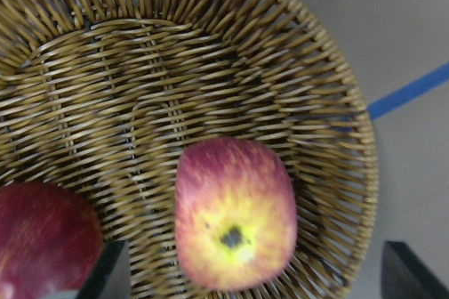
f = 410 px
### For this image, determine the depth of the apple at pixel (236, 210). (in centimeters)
16.1 centimeters.

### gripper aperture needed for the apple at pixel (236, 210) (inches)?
2.0 inches.

